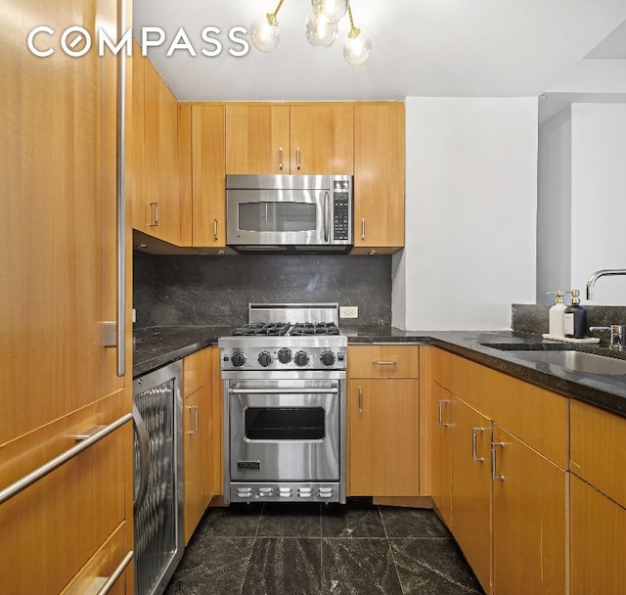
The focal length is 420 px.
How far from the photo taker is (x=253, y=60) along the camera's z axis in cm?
213

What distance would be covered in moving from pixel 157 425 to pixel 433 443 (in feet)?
4.66

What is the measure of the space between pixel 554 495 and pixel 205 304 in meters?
2.37

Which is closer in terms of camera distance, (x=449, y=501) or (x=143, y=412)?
(x=143, y=412)

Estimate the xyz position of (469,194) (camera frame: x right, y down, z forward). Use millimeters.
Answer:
(969, -637, 2584)

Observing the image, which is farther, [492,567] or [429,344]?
[429,344]

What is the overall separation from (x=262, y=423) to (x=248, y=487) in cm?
34

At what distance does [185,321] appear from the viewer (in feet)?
9.63

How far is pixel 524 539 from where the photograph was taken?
1.20 metres

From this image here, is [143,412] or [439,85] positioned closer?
[143,412]

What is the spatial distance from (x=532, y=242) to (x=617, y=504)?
6.79 feet

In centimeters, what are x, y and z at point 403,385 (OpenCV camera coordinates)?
(49, 47, 227)

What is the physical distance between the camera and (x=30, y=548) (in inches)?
27.7

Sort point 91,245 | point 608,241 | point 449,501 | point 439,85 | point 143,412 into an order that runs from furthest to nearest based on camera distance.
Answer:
1. point 608,241
2. point 439,85
3. point 449,501
4. point 143,412
5. point 91,245

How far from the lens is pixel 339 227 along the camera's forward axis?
2.56 metres

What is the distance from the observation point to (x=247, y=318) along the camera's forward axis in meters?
2.92

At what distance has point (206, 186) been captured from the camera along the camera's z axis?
261 cm

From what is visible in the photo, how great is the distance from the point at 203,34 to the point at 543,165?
2.64 metres

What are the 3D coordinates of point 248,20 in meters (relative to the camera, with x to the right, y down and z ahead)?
(-0.28, -1.21, 1.83)

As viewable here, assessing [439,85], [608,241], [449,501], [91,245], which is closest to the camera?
[91,245]

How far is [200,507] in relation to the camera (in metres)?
2.01

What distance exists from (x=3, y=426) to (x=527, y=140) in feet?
9.44

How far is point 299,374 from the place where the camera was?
7.40ft
